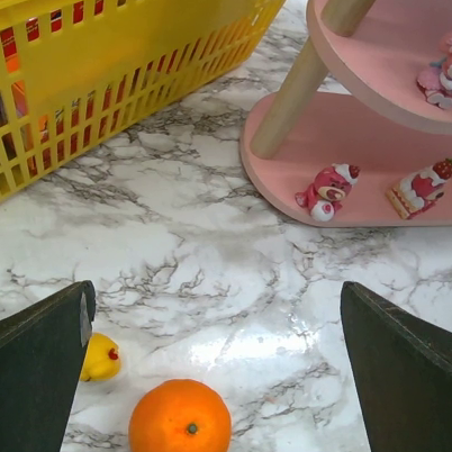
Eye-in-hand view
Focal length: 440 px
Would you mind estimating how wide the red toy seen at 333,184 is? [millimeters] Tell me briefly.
Something like 35 mm.
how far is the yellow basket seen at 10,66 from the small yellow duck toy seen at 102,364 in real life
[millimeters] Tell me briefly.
Straight line: 206 mm.
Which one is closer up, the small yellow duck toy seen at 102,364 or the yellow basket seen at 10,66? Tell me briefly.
Should be the yellow basket.
